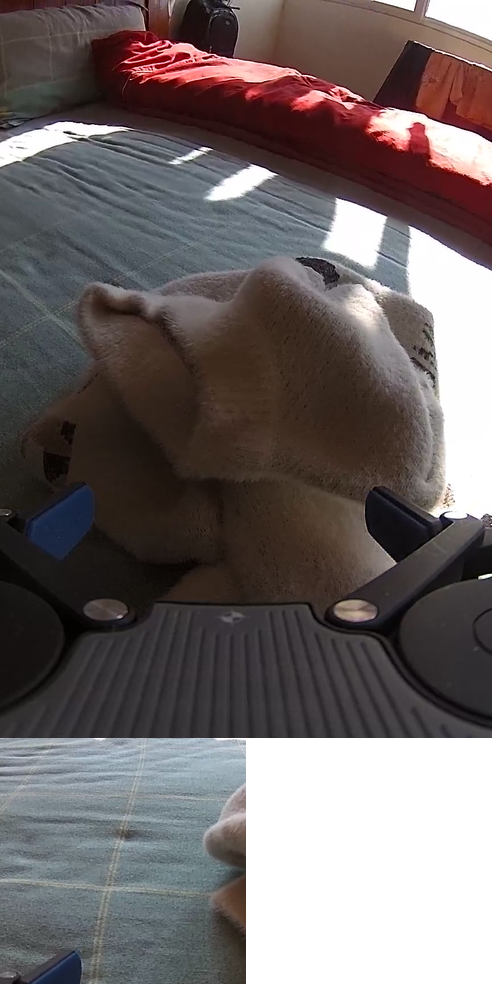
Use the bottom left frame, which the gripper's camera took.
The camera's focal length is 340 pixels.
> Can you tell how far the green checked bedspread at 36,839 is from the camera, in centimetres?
36.1 centimetres
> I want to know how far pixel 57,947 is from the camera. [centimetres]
26.3 centimetres
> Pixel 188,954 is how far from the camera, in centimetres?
24.6 centimetres
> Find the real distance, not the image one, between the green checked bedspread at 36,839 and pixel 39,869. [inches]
1.9 inches
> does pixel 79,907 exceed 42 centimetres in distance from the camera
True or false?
false
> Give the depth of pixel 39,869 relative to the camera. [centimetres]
32.7 centimetres
